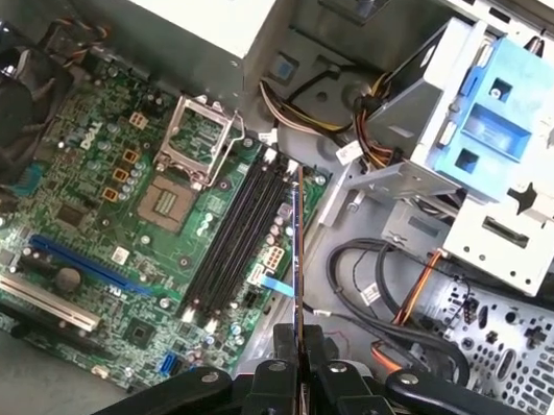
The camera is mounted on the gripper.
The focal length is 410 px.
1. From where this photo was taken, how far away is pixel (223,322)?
35.7 cm
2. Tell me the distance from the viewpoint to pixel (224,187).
36.0 cm
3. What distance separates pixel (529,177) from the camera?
23.3 cm
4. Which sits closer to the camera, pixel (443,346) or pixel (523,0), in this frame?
Pixel (523,0)
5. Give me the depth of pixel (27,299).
33.0 cm
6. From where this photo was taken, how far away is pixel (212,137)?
35.8 cm
